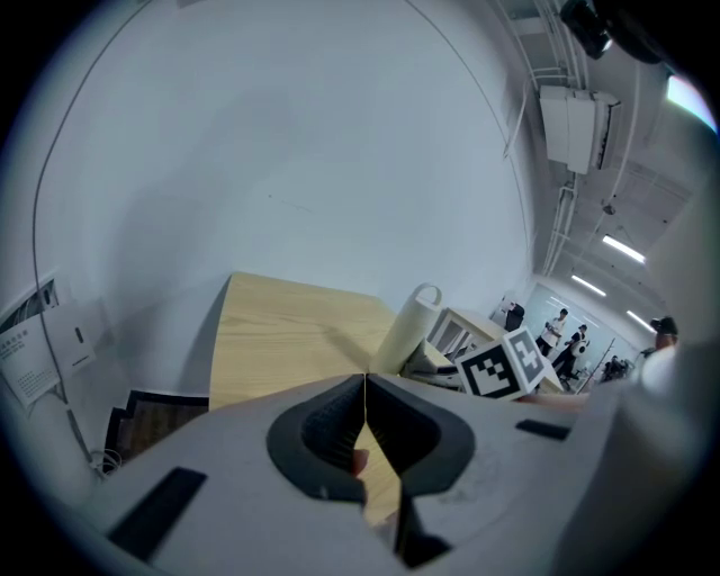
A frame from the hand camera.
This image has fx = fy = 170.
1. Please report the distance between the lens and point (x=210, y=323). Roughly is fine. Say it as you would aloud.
four hundred sixty-eight millimetres
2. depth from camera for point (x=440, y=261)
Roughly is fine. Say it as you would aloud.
nine hundred forty-four millimetres
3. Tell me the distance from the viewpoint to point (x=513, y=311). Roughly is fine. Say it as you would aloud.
one thousand nine hundred thirty-four millimetres
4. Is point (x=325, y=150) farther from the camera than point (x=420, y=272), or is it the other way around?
point (x=420, y=272)
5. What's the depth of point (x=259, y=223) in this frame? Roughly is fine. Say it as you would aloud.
four hundred thirty millimetres
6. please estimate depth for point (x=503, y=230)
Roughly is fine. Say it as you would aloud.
one thousand two hundred forty-seven millimetres
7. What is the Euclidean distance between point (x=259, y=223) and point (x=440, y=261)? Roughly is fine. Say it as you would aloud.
nine hundred seventeen millimetres
